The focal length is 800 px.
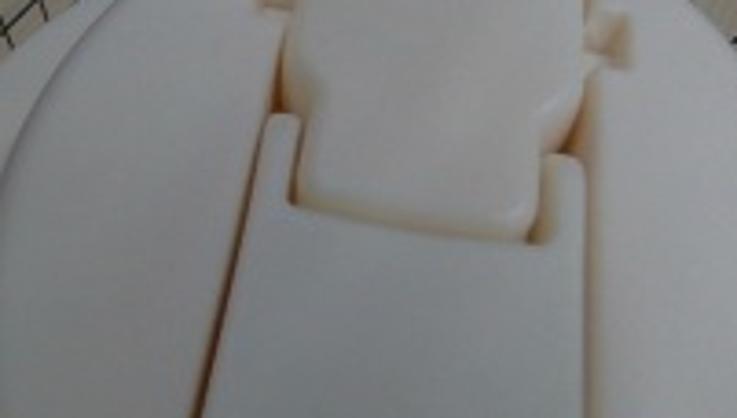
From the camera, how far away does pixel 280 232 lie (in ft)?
0.199

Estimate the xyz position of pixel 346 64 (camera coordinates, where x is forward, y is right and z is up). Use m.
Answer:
(0.070, -0.002, 0.012)

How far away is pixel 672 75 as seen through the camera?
0.074 m

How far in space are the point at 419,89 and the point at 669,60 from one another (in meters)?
0.023

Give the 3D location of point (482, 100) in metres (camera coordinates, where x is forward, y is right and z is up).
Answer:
(0.069, 0.009, 0.009)

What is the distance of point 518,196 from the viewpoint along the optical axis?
0.210 ft

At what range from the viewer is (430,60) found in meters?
0.071

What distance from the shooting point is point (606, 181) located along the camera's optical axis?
66 mm

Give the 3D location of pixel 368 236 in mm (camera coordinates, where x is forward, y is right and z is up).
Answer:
(61, 0, -2)

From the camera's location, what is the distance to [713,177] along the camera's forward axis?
0.068 metres

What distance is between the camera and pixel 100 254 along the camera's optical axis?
0.059 meters

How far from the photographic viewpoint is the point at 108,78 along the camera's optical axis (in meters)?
0.069

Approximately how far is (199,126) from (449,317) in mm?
26

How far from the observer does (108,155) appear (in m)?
0.064

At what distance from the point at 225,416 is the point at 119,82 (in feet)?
0.105

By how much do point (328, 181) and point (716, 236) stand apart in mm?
30

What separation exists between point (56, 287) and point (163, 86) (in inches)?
0.81
